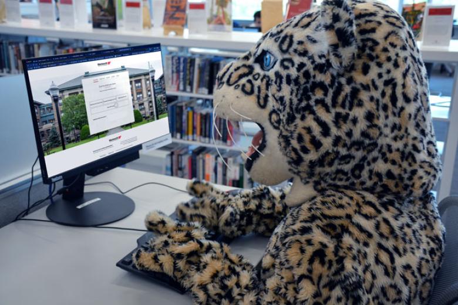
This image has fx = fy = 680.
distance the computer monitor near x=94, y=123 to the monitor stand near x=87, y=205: 0.25 m
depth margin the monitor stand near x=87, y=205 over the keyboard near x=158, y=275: 0.33 m
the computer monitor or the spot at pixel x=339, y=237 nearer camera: the spot at pixel x=339, y=237
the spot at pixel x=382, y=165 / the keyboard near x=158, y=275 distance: 0.57 m
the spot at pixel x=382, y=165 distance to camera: 1.41 m
